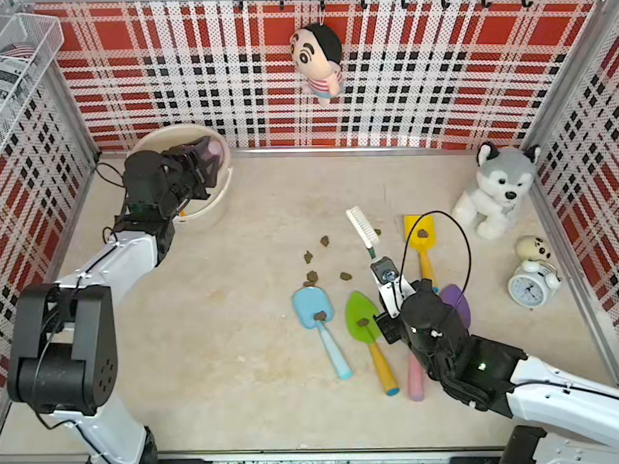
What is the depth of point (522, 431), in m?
0.68
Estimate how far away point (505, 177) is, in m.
0.93
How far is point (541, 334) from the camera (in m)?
0.91
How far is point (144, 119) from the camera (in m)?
1.21
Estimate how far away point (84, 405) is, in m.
0.48
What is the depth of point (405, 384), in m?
0.84
